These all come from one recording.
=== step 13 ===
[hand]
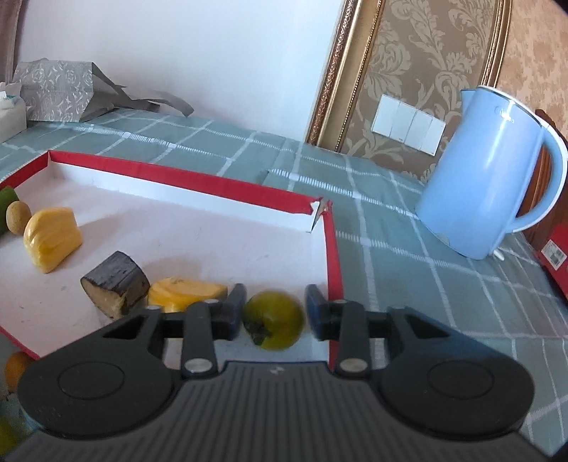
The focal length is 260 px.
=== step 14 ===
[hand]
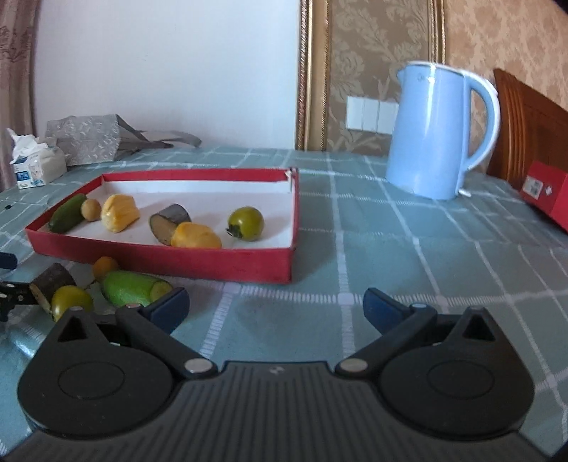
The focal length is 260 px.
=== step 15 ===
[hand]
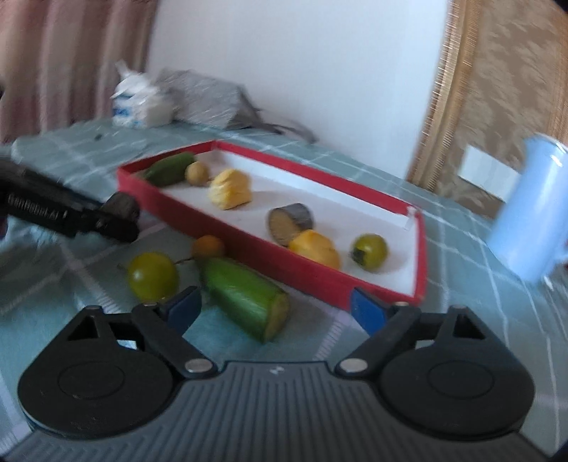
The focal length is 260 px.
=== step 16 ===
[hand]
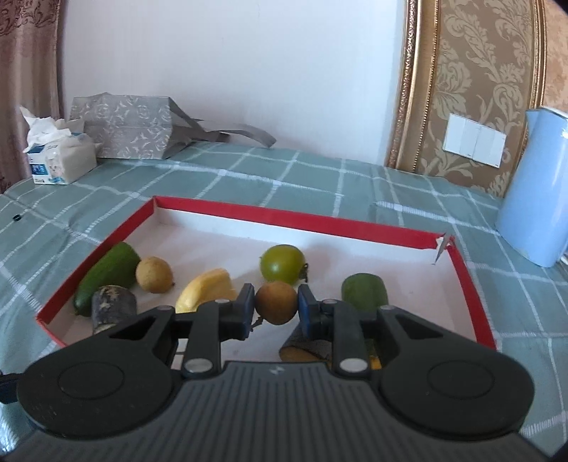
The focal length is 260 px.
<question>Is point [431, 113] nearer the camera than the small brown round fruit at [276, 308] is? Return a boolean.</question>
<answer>false</answer>
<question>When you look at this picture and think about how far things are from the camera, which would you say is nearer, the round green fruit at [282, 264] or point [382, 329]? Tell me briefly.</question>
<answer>Point [382, 329] sits closer.</answer>
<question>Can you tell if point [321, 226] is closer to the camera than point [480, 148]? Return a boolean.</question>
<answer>true</answer>
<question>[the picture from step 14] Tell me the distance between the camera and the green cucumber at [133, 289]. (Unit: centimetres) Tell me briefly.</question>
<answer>It's roughly 15.9cm from the lens.</answer>
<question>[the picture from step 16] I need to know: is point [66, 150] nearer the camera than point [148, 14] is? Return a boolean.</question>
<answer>true</answer>
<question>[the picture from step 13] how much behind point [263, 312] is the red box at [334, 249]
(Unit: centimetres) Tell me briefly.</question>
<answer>Depth difference is 6.6cm.</answer>
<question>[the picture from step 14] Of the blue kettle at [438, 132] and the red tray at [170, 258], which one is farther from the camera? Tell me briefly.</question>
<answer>The more distant is the blue kettle.</answer>
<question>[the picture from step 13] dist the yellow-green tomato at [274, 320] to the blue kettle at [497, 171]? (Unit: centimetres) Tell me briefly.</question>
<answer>Estimated: 34.7cm.</answer>
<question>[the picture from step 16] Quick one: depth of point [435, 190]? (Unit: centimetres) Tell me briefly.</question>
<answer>Maybe 43.4cm.</answer>
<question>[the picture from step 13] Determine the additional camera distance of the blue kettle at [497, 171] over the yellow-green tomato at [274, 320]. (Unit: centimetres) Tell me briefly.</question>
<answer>About 13.7cm.</answer>
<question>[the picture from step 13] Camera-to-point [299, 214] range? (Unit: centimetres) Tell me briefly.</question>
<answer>Looks like 24.4cm.</answer>
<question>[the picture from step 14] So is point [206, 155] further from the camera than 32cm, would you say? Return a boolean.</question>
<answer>true</answer>
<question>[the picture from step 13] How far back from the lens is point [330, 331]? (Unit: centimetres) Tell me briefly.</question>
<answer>The depth is 9.3cm.</answer>
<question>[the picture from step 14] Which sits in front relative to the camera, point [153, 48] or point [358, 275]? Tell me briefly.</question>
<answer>Point [358, 275] is in front.</answer>
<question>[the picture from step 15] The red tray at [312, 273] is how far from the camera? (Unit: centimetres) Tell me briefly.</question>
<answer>The depth is 18.4cm.</answer>
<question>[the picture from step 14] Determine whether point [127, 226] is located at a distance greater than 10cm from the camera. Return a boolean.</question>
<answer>true</answer>
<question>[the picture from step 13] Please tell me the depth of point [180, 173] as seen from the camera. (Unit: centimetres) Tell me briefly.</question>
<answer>About 23.3cm.</answer>
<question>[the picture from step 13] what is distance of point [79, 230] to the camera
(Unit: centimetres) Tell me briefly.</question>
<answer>Maybe 18.1cm.</answer>
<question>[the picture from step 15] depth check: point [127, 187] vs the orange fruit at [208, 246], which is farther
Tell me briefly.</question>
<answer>Point [127, 187] is farther.</answer>
